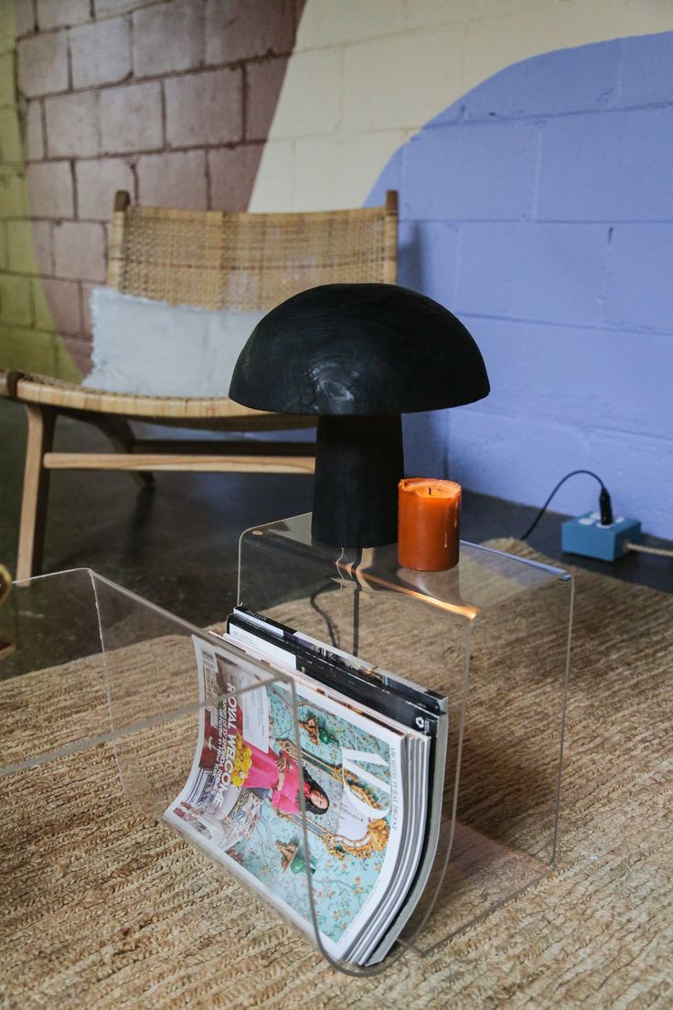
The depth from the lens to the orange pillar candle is 1.5 metres.
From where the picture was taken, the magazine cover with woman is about 1.5 metres away.
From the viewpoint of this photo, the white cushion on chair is 2.7 metres away.
